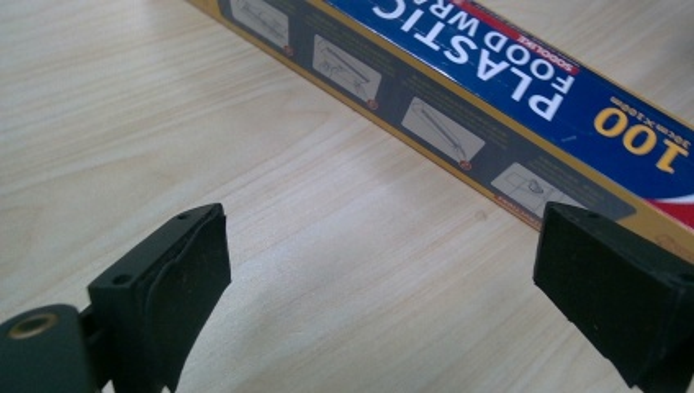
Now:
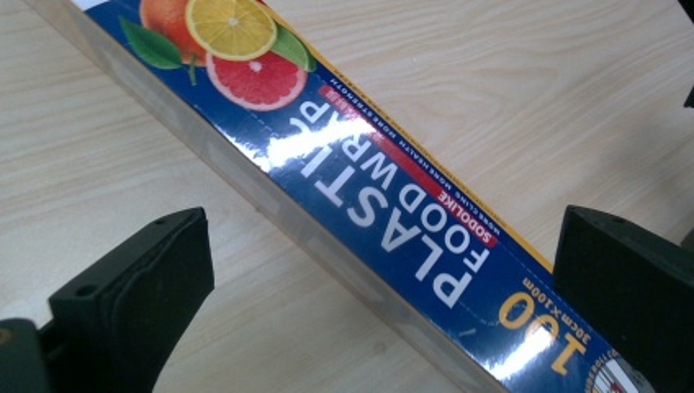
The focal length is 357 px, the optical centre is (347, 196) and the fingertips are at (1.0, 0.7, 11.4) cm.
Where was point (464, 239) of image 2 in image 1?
[548, 69]
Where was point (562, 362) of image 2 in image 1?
[667, 162]
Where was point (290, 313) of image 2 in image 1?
[396, 187]
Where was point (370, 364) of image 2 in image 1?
[475, 228]
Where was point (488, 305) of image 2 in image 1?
[583, 118]
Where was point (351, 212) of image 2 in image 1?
[447, 53]
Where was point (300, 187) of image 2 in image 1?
[403, 38]
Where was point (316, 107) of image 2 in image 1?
out of view
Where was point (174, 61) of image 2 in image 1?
out of view
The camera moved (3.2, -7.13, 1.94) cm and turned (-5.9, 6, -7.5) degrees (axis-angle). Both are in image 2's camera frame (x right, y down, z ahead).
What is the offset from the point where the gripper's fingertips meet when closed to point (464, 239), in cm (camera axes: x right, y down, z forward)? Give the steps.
Match in image 1: (548, 69)
Lens distortion: small
Corrected for the turn = (548, 69) rotated by (5.9, -6, 7.5) degrees = (525, 59)
Parallax in y = 59 - 239 = -180 px
Pixels from centre = 59 - 196 = -137 px
Depth = (focal length × move down - pixels from centre × move ahead) / parallax = (357 × (-7.13) - (-137) × 1.94) / (-180) = (-2545.41 - (-265.78)) / (-180) = -2279.63 / (-180) = 12.7 cm
Right of the camera = (x - centre x) × depth / focal length = (464 - 347) × 12.7 / 357 = 4.2 cm
Down from the camera = (y - centre y) × depth / focal length = (239 - 196) × 12.7 / 357 = 1.5 cm
From the fingertips = (right, down, depth) - fingertips = (4.2, 1.5, 12.7) - (1.0, 0.7, 11.4) = (3.2, 0.8, 1.3) cm
Would the fingertips close on that exact spot? maybe
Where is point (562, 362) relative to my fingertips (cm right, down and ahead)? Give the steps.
Match in image 1: (667, 162)
Lens distortion: small
Corrected for the turn = (667, 162) rotated by (5.9, -6, 7.5) degrees = (611, 166)
Parallax in y = 166 - 362 = -196 px
Pixels from centre = 166 - 196 = -30 px
Depth = (focal length × move down - pixels from centre × move ahead) / parallax = (357 × (-7.13) - (-30) × 1.94) / (-196) = (-2545.41 - (-58.2)) / (-196) = -2487.21 / (-196) = 12.7 cm
Right of the camera = (x - centre x) × depth / focal length = (562 - 347) × 12.7 / 357 = 7.6 cm
Down from the camera = (y - centre y) × depth / focal length = (362 - 196) × 12.7 / 357 = 5.9 cm
From the fingertips = (right, down, depth) - fingertips = (7.6, 5.9, 12.7) - (1.0, 0.7, 11.4) = (6.6, 5.2, 1.3) cm
Would the fingertips close on that exact spot? no
